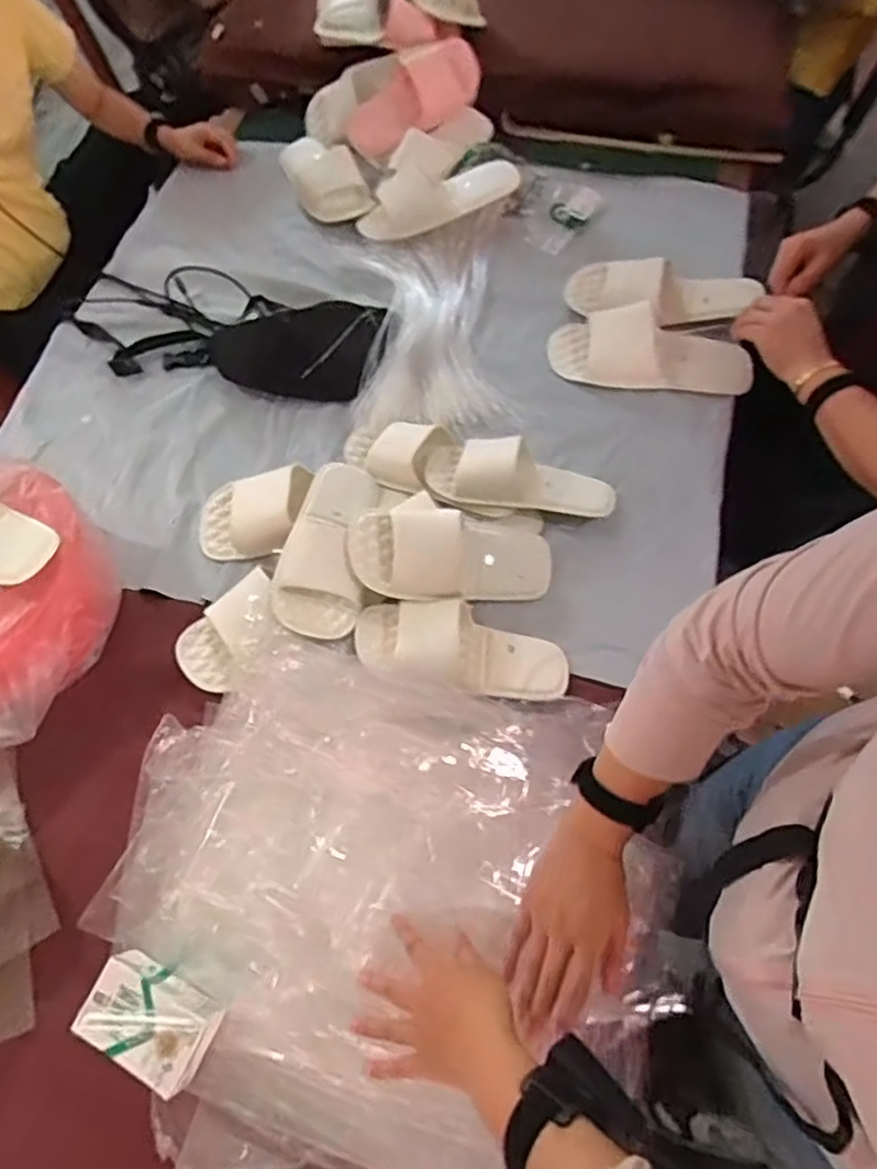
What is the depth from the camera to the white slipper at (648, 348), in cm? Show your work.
Opposite edges: (547, 344), (750, 357)
Real span across the view ≈ 28.6 cm
Apparent span = √((750 - 547)² + (357 - 344)²) = 203 px
Focal length ≈ 680 px
Depth = focal length × real span / apparent span = 680 × 28.6 / 203 = 95.8 cm
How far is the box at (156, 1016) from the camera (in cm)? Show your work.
Opposite edges: (93, 986), (203, 1060)
Real span across the view ≈ 11.7 cm
Apparent span = √((203 - 93)² + (1060 - 986)²) = 133 px
Depth = focal length × real span / apparent span = 680 × 11.7 / 133 = 59.8 cm
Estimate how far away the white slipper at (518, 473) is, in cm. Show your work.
Opposite edges: (423, 471), (614, 490)
Real span across the view ≈ 23.4 cm
Apparent span = √((614 - 423)² + (490 - 471)²) = 192 px
Depth = focal length × real span / apparent span = 680 × 23.4 / 192 = 82.9 cm
